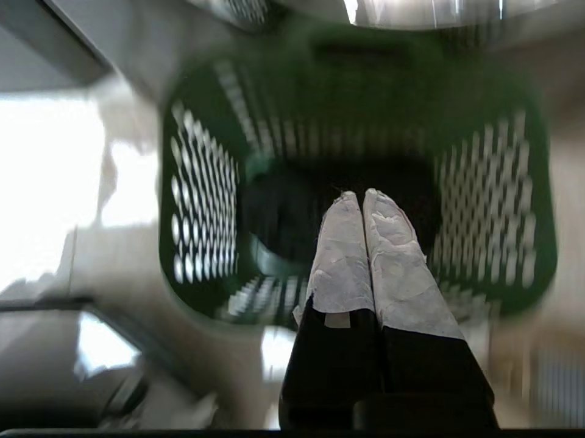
Input: Give me the depth of point (184, 330).
[A] 65.8 cm [B] 38.1 cm [C] 113.8 cm
Output: A
Input: From the camera, how far is point (8, 76)?
[A] 17.3 cm [B] 33.1 cm [C] 63.3 cm
Output: C
Input: If I drew a straight line from the green laundry basket near (501, 201) to point (8, 76), how long would it be?
[A] 71.5 cm [B] 37.8 cm
Output: A
Input: In this picture, how far from the camera is the green laundry basket near (501, 201)?
[A] 25.1 cm [B] 46.7 cm [C] 87.2 cm
Output: B
Input: Compute the depth of point (272, 223) in camera coordinates.
[A] 38.3 cm [B] 65.9 cm
Output: B
Input: How much distance separates the camera from point (38, 384)?
[A] 46.2 cm [B] 203.3 cm [C] 22.0 cm [D] 96.9 cm
Output: A
Input: Let me check the distance from point (272, 223) to point (38, 384).
[A] 17.0 cm [B] 24.7 cm [C] 35.8 cm [D] 11.7 cm
Output: C
Input: Which would the camera see as farther away: point (137, 143) or point (497, 296)?
[A] point (497, 296) [B] point (137, 143)
Output: B
